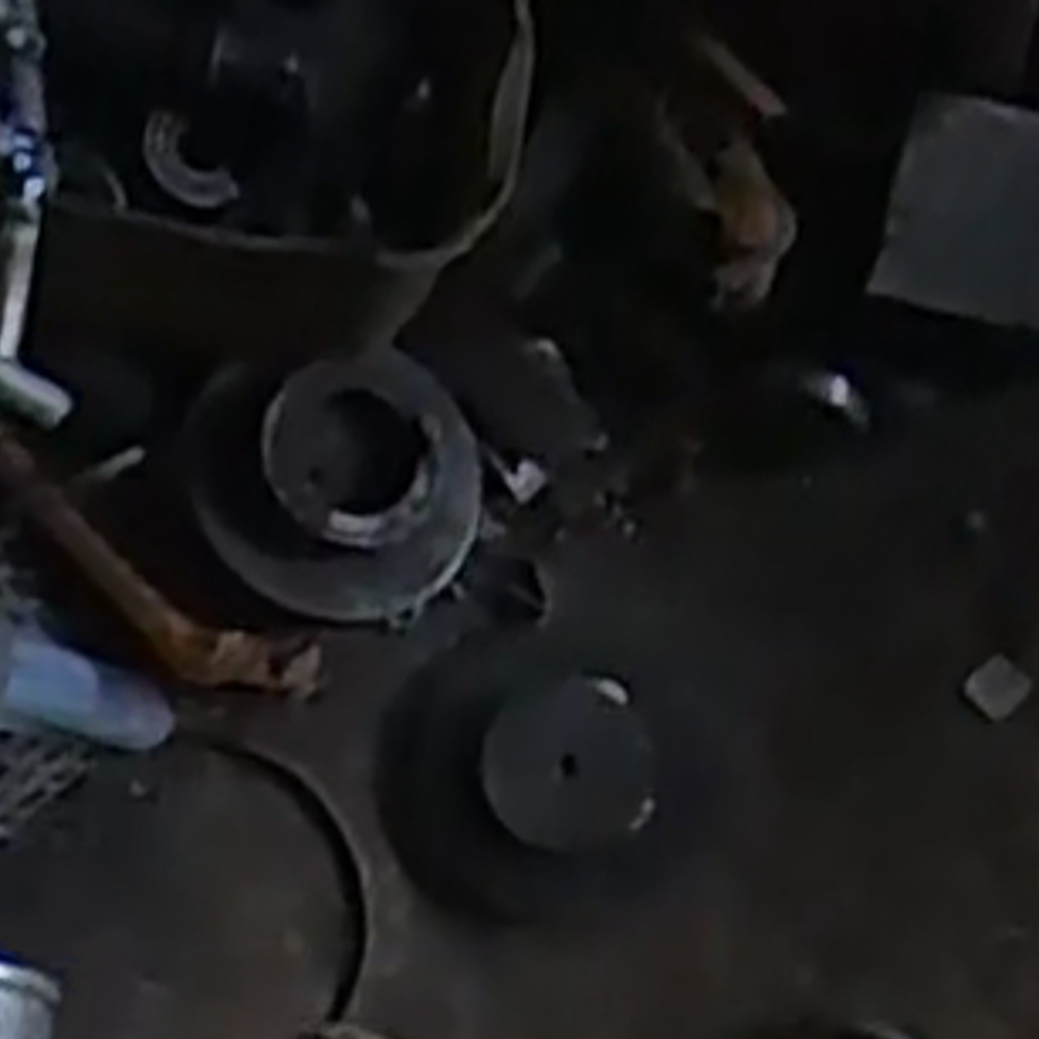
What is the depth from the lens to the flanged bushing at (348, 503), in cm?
104.2
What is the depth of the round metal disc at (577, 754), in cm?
113.7
